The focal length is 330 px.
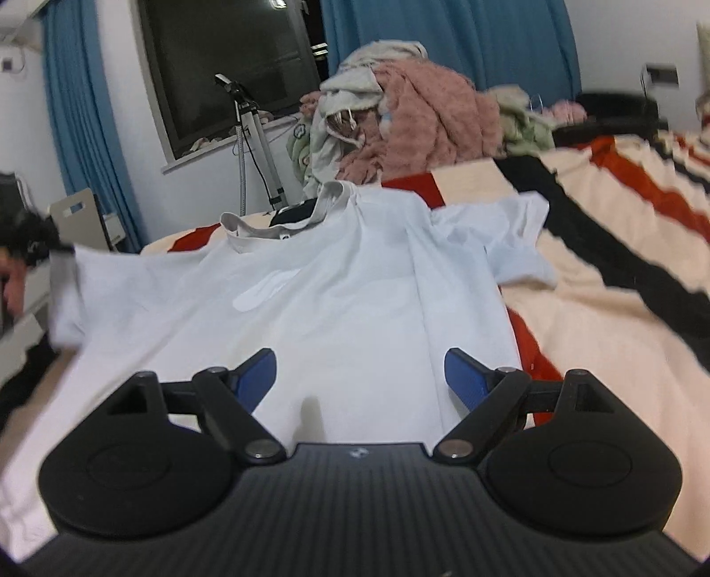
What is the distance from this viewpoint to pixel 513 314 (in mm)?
245

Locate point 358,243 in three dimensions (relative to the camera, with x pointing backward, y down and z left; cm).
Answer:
(-39.2, -3.9, 0.3)

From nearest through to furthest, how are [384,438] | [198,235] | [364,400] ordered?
1. [384,438]
2. [364,400]
3. [198,235]

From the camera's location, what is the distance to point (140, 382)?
2.85 inches

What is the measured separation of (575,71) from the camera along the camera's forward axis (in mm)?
1333

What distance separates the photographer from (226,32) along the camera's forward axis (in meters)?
1.318

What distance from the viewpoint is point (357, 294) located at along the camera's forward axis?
0.943 ft

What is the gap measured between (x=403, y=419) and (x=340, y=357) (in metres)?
0.065

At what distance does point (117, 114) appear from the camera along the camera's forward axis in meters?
1.340

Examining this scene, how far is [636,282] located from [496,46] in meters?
1.662

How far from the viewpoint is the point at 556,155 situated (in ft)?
1.660

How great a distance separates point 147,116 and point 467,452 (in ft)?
6.629

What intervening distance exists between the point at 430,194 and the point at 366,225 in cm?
12.7

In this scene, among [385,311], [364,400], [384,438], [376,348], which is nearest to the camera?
[384,438]

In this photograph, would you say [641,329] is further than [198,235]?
No

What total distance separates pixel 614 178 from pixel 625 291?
1.014 ft

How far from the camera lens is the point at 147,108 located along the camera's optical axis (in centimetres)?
137.0

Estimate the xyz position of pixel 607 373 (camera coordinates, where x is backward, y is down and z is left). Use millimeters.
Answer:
(-166, 64, -163)

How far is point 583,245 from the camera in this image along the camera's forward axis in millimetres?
307

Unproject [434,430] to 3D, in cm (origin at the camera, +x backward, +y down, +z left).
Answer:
(-16.8, 8.7, -4.2)

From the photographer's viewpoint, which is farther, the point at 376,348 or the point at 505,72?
the point at 505,72

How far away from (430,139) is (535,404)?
0.998 m

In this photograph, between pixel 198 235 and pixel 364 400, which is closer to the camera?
pixel 364 400
